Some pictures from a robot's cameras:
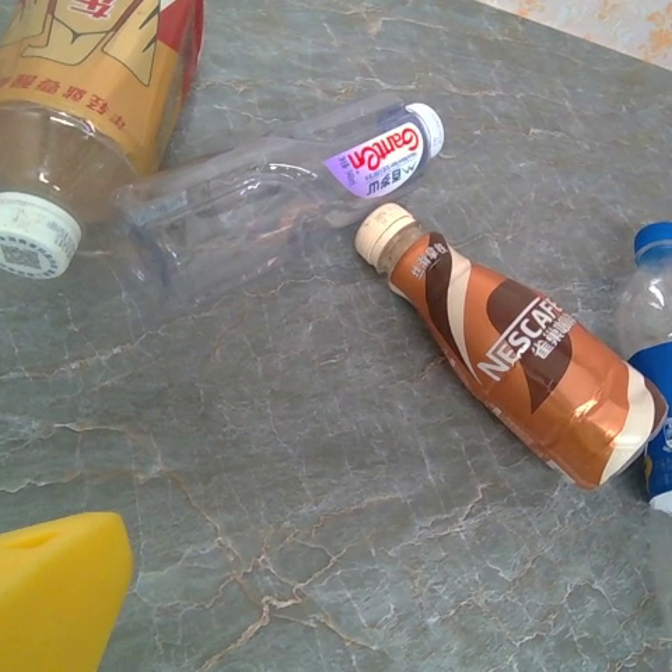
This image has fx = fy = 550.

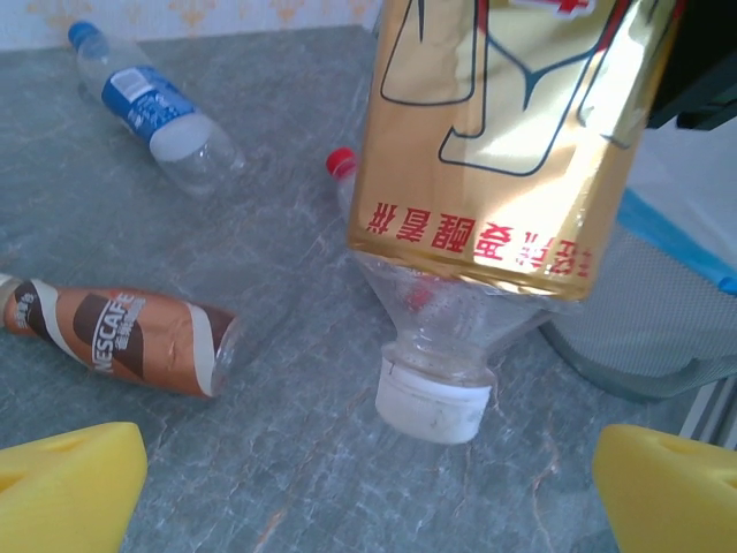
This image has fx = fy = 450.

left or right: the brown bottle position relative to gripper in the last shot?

Left.

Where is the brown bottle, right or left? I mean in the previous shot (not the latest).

Right.

